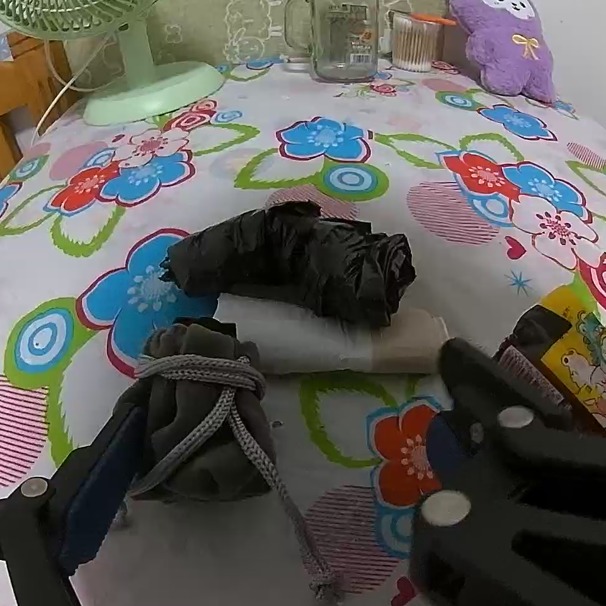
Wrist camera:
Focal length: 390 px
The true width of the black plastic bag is 0.039 m.
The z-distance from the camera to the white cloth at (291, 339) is 0.143 m.
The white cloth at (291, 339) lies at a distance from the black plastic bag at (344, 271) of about 0.032 m.
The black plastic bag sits 0.136 m from the camera.
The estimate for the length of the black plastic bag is 0.092 m.
